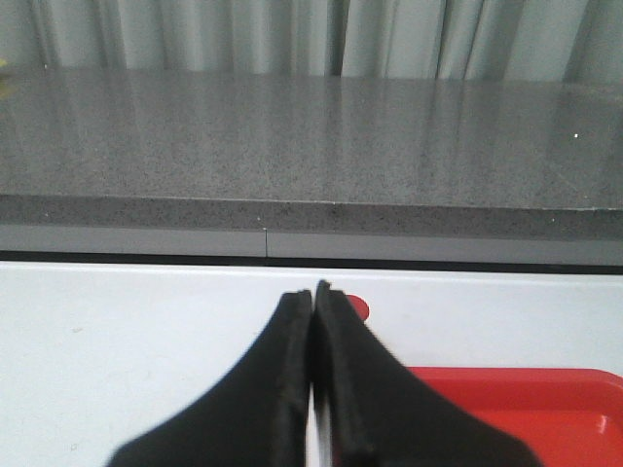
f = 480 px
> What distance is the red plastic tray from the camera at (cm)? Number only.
41.4
